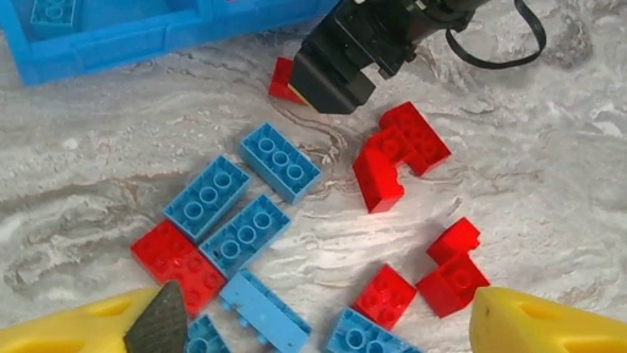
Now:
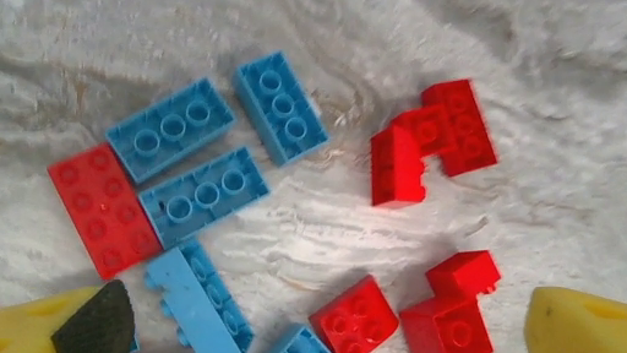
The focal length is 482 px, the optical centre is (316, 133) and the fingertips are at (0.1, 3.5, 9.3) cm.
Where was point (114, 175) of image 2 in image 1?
[178, 240]
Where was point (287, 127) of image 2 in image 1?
[289, 173]
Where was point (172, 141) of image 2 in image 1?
[210, 205]
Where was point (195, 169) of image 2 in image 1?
[232, 219]
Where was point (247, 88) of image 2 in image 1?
[252, 154]
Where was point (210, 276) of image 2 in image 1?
[267, 292]
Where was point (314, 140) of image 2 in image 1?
[310, 176]
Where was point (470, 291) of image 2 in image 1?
[461, 249]
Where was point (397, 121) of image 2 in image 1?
[366, 146]
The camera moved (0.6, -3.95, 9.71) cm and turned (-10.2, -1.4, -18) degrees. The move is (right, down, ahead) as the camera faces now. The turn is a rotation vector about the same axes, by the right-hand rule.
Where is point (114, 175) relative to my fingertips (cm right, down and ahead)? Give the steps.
Match in image 1: (178, 240)
Lens distortion: small
With the camera's turn undone = (178, 240) rotated by (10.2, 1.4, 18) degrees = (180, 109)
Parallax in x = 180 - 114 = 66 px
Pixels from centre = 180 - 316 = -136 px
Depth = (focal length · move right - pixels from centre · move ahead) / parallax = (482 · 0.6 - (-136) · 9.71) / 66 = (289.2 - (-1320.56)) / 66 = 1609.76 / 66 = 24.4 cm
Right of the camera = (x - centre x) · depth / focal length = (114 - 316) · 24.4 / 482 = -10.2 cm
Down from the camera = (y - centre y) · depth / focal length = (175 - 133) · 24.4 / 482 = 2.1 cm
From the fingertips = (right, down, depth) - fingertips = (-10.2, 2.1, 24.4) - (0.1, 3.5, 9.3) = (-10.3, -1.4, 15.1) cm
If I closed now, would that point be between the fingertips? no
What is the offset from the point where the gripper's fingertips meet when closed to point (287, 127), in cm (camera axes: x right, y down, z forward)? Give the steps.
Match in image 1: (289, 173)
Lens distortion: small
With the camera's turn undone = (289, 173) rotated by (10.2, 1.4, 18) degrees = (303, 80)
Parallax in y = 80 - 127 = -47 px
Pixels from centre = 80 - 133 = -53 px
Depth = (focal length · move down - pixels from centre · move ahead) / parallax = (482 · (-3.95) - (-53) · 9.71) / (-47) = (-1903.9 - (-514.63)) / (-47) = -1389.27 / (-47) = 29.6 cm
Right of the camera = (x - centre x) · depth / focal length = (287 - 316) · 29.6 / 482 = -1.8 cm
Down from the camera = (y - centre y) · depth / focal length = (127 - 133) · 29.6 / 482 = -0.4 cm
From the fingertips = (right, down, depth) - fingertips = (-1.8, -0.4, 29.6) - (0.1, 3.5, 9.3) = (-1.9, -3.9, 20.3) cm
If I closed now, would that point be between the fingertips? no
